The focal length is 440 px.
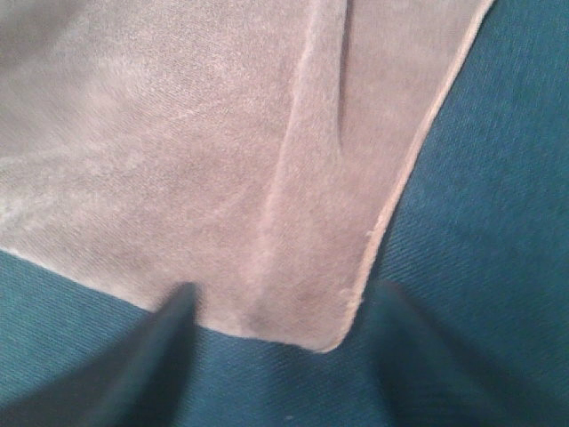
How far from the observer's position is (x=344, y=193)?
6.94 inches

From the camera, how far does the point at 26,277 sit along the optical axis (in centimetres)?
17.9

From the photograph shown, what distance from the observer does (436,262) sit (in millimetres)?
169

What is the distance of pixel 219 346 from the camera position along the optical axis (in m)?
0.17

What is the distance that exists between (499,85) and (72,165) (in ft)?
0.58

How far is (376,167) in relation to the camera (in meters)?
0.18

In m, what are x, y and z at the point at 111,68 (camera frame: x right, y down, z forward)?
(-0.074, -0.055, 0.192)

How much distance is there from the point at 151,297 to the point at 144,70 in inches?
3.73

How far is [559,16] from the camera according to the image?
0.19m

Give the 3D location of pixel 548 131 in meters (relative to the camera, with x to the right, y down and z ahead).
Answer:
(0.106, -0.027, 0.182)

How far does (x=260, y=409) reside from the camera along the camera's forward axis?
0.16 metres

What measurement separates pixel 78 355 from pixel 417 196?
0.15 meters

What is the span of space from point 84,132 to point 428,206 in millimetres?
142

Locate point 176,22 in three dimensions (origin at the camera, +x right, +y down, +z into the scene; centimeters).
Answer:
(-4.8, -7.7, 19.7)

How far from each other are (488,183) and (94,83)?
168 mm

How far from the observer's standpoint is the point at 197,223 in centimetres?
17.6

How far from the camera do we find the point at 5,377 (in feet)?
0.56

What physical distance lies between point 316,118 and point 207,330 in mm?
94
